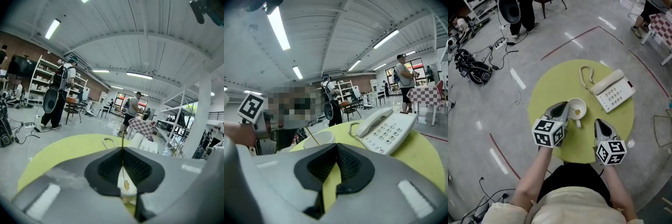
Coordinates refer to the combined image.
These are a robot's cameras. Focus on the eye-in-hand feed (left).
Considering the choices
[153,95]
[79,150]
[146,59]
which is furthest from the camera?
[153,95]

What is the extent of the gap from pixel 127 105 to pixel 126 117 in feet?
1.321

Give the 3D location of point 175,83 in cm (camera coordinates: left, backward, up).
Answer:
(-258.0, -187.4, 121.6)

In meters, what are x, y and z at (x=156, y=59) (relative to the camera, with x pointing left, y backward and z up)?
(-1.344, -1.472, 1.687)

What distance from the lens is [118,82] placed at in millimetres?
4451

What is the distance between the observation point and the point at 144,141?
0.347 m

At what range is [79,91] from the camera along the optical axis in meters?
3.713

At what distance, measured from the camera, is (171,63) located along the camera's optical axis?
1272mm

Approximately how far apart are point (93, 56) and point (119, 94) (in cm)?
277.1

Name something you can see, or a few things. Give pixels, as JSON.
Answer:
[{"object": "spoon", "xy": [126, 185]}]

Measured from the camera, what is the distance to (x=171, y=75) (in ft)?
5.730

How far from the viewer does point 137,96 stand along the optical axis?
77.43 inches

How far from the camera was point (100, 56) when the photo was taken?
239.3 cm

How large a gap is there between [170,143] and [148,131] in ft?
3.861

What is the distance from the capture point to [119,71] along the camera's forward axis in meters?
2.964

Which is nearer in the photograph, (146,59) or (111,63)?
(146,59)

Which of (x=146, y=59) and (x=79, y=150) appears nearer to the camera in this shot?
(x=79, y=150)

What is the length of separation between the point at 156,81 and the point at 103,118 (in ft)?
10.724
